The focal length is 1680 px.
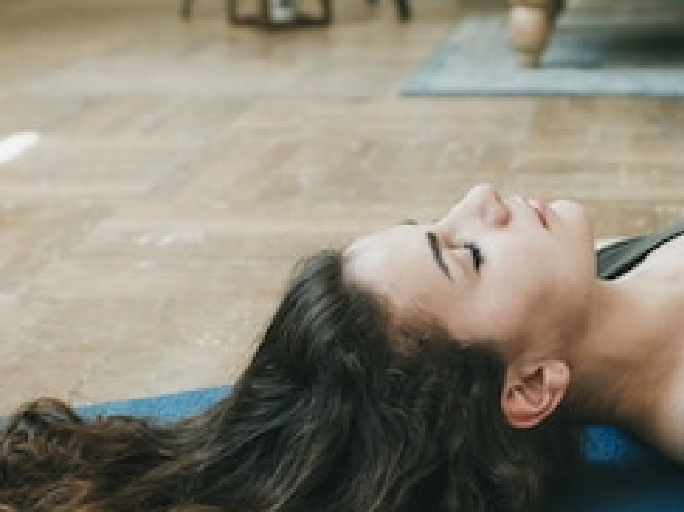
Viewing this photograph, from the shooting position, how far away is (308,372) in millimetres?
1215

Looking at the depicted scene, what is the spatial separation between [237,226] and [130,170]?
0.43 m

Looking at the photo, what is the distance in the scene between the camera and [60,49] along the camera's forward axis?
12.6 ft

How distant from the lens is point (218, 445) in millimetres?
1245

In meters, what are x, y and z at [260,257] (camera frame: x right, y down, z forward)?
(-0.10, 0.00, 2.08)

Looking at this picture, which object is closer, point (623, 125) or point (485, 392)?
point (485, 392)

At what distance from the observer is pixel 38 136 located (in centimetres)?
289

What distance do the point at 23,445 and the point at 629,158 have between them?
146cm

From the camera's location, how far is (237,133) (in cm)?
286

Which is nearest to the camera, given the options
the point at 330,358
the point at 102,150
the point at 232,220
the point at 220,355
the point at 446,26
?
the point at 330,358

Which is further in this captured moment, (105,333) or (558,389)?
(105,333)

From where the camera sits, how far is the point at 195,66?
11.8 feet

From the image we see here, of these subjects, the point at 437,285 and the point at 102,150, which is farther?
the point at 102,150

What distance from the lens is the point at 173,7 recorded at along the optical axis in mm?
4541

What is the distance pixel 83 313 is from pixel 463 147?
0.97 metres

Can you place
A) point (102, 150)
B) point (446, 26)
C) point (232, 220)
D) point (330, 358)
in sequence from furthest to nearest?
point (446, 26) > point (102, 150) > point (232, 220) > point (330, 358)

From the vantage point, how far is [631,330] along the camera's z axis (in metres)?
1.31

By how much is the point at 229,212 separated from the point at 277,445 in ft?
3.65

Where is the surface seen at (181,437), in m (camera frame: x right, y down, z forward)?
(-0.12, 0.14, 1.29)

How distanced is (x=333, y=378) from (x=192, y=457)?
0.14 m

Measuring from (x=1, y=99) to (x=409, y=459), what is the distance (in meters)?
2.24

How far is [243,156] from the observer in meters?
2.68

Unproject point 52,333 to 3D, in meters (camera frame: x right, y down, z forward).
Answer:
(-0.31, 0.08, 1.82)
